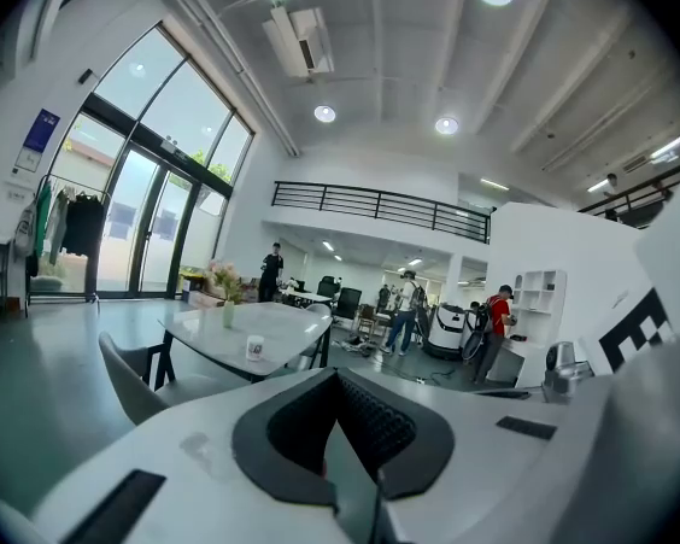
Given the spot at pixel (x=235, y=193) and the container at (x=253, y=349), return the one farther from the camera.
The spot at pixel (x=235, y=193).

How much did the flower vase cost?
The photo doesn't show what the vase cost, so I can't tell.

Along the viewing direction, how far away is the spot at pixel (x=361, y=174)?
4.69 m.

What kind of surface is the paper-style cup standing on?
It is standing on a smooth, pale tabletop.

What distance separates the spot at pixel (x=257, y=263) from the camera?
4.98 m.

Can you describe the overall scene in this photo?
A fisheye view shows a bright, high-ceilinged room with white walls, tall glass doors on the left and a black-railed upper level. A pale table with flowers and a cup stands in front of the gripper's dark jaws. Several people are standing farther back among chairs and equipment, and clothes hang on a rack by the doors.

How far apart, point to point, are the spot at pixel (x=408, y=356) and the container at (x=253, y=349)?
3.12 m.

